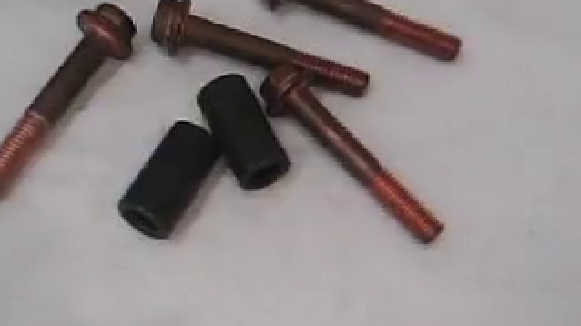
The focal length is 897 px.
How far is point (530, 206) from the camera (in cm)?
29.4
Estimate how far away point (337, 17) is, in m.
0.31
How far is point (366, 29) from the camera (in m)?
0.32
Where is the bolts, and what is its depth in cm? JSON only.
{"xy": [328, 146], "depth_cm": 28.5}
